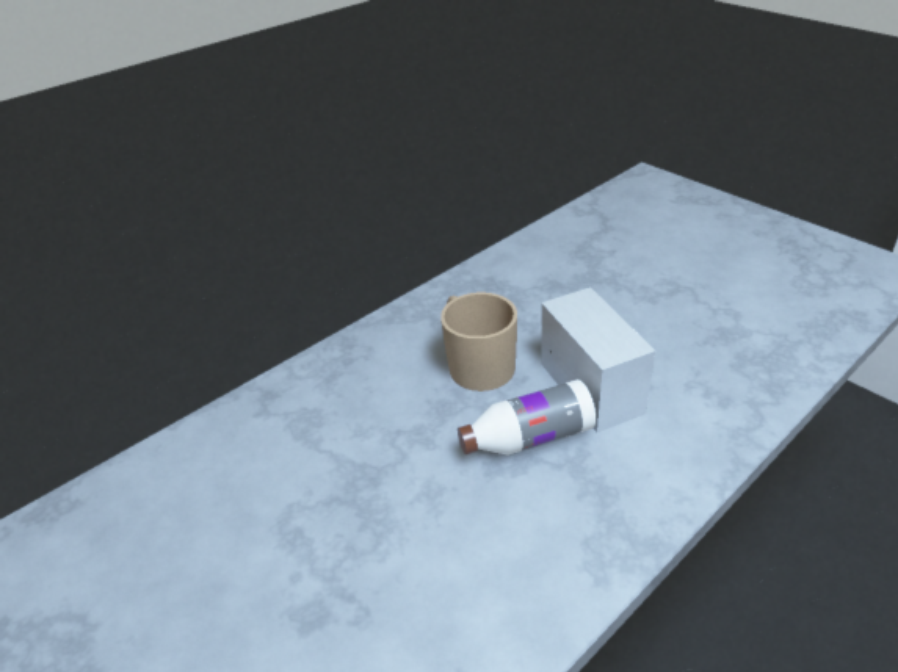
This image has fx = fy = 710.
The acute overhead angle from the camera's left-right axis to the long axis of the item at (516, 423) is 18°.
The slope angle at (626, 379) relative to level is 90°.
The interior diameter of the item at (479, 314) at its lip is 80 mm.
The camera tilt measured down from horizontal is 38°.
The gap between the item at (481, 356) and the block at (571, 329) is 29 mm.
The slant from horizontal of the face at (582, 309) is 0°.
